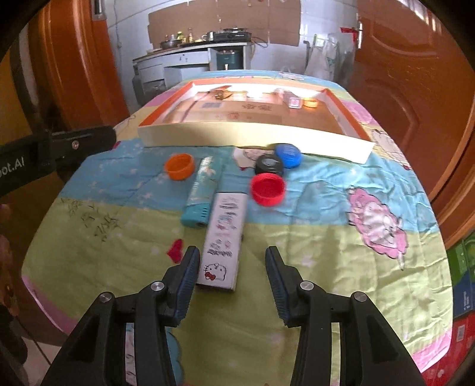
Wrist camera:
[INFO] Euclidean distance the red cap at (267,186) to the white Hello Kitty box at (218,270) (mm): 84
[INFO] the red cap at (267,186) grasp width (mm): 30
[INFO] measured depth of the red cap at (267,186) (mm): 159
